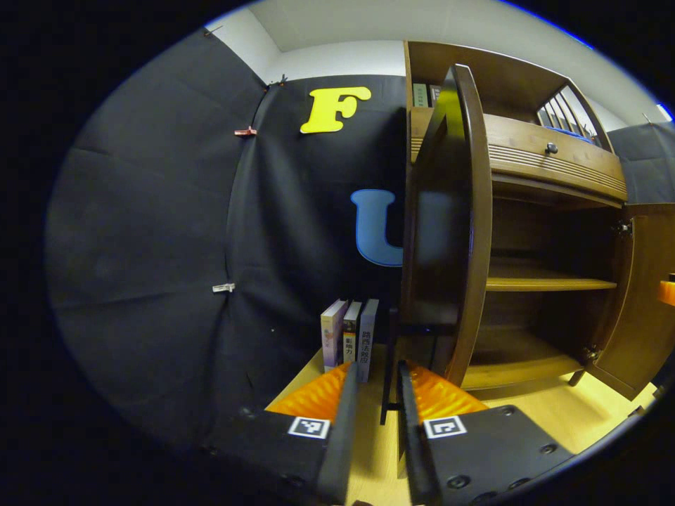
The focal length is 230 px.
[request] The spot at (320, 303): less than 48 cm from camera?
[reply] Nope
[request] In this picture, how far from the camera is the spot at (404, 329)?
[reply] ~12.6 cm
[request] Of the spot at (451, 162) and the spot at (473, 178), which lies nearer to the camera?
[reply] The spot at (473, 178)
